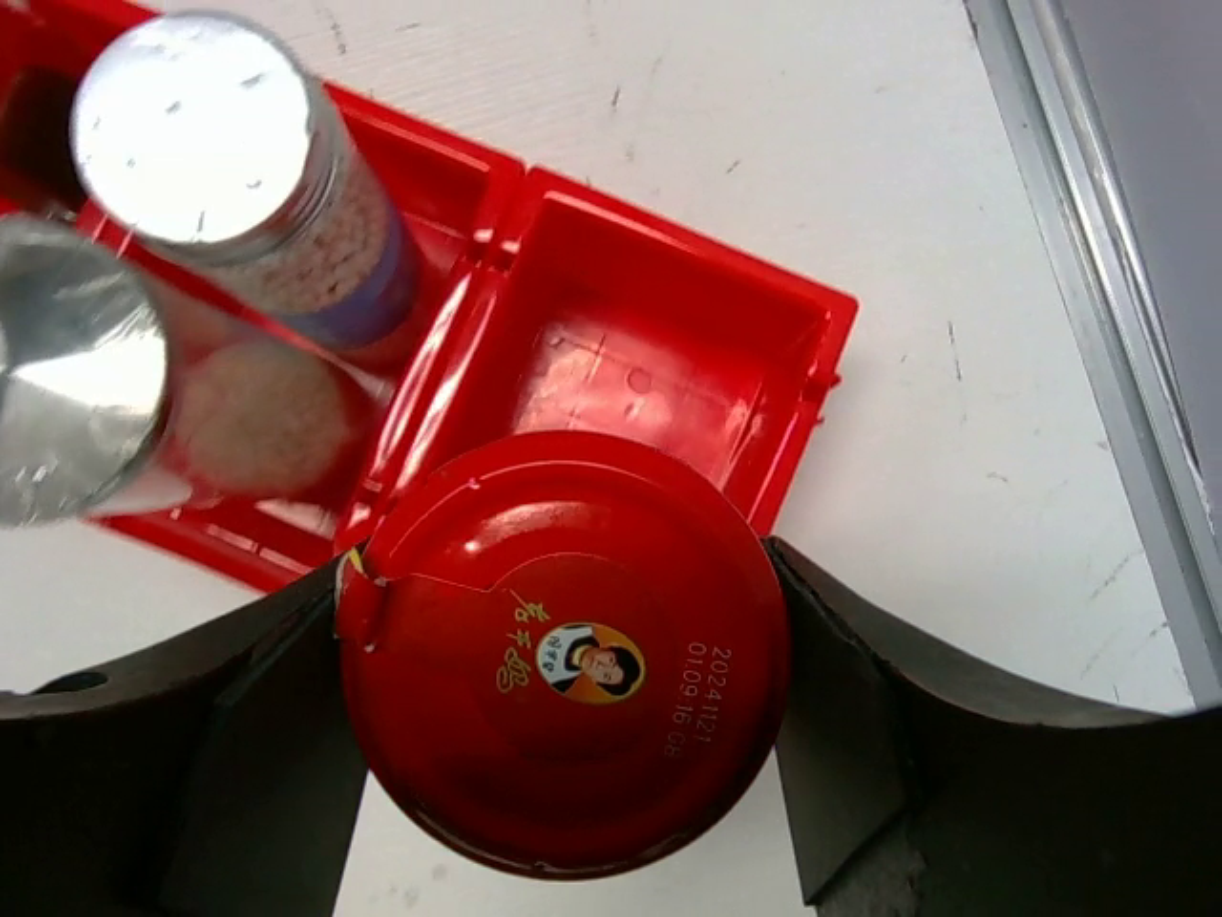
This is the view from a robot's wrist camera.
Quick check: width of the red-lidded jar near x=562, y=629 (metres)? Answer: About 0.064 m.
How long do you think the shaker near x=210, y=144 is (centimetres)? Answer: About 11.6 cm.
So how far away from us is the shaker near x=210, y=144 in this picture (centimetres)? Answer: About 17.2 cm.
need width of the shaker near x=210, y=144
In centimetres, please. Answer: About 5.4 cm.
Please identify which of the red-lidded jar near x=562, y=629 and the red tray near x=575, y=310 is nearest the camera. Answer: The red-lidded jar.
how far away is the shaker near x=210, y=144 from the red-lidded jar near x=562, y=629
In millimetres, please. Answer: About 147 mm.
